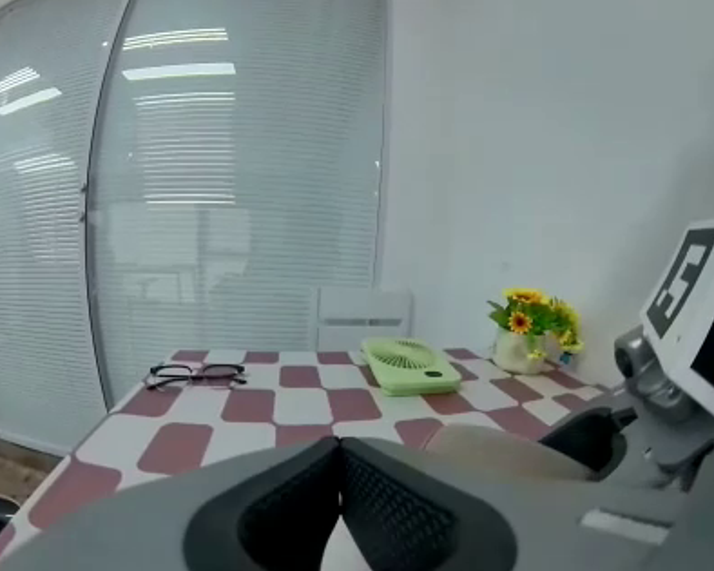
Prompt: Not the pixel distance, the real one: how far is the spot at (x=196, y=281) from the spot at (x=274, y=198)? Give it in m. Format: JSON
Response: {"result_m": 0.391}

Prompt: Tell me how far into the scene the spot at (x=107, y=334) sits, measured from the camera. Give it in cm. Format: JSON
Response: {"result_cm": 78.1}

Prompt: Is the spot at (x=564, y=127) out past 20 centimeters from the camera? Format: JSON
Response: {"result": true}

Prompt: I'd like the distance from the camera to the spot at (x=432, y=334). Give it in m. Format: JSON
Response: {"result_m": 1.039}

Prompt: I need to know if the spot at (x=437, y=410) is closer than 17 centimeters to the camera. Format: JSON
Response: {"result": false}

